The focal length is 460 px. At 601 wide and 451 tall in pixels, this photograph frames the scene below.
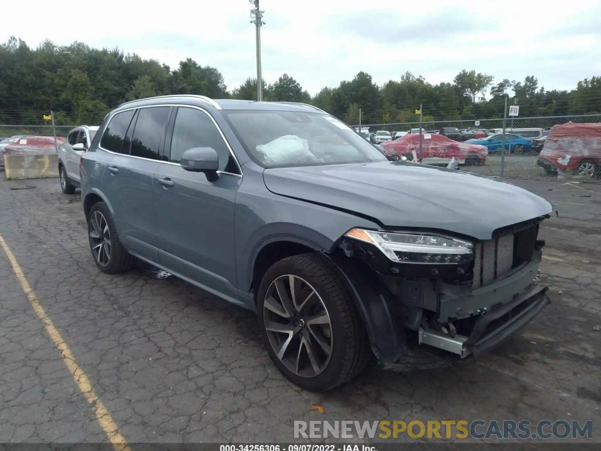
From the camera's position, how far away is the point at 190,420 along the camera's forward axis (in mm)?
2716

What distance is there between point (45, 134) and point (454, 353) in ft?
83.3

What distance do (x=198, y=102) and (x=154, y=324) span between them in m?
1.95

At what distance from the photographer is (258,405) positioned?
112 inches

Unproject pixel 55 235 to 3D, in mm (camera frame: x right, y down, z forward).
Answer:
(-3914, 160, 7419)

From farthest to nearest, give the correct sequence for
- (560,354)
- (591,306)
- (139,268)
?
(139,268) → (591,306) → (560,354)

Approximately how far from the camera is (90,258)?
6.11 m

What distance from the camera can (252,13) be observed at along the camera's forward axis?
2208 centimetres

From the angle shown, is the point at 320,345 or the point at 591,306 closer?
the point at 320,345

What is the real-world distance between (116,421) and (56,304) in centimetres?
223

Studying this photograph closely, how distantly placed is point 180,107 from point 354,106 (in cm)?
5838

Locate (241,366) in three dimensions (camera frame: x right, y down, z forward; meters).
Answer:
(-0.42, 1.01, 3.31)

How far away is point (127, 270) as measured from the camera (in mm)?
5377

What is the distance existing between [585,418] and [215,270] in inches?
102

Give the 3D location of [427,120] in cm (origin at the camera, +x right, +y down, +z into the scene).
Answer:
(1111, -919, 4047)

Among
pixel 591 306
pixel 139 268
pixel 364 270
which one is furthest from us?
pixel 139 268

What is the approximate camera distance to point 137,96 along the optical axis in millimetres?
59188

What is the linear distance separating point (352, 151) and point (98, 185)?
290cm

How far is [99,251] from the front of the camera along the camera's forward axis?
5.35 metres

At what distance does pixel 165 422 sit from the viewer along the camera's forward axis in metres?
2.70

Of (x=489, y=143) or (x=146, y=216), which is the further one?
(x=489, y=143)

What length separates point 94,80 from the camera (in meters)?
60.2
